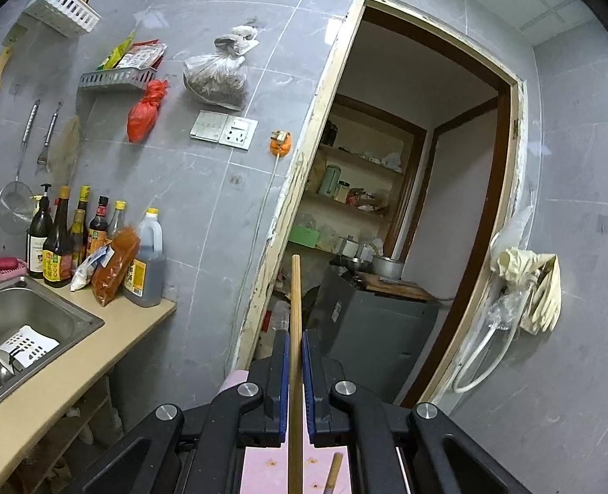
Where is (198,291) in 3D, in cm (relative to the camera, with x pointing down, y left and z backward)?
(12.0, 29.4, -68.3)

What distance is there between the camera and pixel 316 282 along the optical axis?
2015mm

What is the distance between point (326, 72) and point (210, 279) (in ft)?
2.209

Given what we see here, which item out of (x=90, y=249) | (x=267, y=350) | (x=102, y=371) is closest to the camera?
(x=102, y=371)

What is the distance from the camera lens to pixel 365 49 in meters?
1.604

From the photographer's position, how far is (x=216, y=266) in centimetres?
67.9

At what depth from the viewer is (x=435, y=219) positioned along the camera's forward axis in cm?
150.1

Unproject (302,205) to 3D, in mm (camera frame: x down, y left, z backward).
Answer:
(-319, 14, -2004)

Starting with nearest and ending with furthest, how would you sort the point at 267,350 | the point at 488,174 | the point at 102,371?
the point at 102,371
the point at 488,174
the point at 267,350

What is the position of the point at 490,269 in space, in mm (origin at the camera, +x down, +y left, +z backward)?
(61, -629, -725)

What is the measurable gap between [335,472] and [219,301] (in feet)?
1.987

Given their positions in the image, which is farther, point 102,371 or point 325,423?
point 102,371

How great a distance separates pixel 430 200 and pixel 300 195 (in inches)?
50.20

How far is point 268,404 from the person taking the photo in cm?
7.0

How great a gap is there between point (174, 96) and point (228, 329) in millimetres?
704

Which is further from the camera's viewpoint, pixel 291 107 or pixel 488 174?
pixel 488 174

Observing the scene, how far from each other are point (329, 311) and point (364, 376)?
372mm

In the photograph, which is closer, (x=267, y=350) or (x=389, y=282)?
(x=389, y=282)

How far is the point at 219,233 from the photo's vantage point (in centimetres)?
66.8

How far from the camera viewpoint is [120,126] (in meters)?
0.605

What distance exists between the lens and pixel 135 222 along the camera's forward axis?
64.5 cm

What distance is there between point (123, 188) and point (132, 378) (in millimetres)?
640

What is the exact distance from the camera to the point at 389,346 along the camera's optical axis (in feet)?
3.682
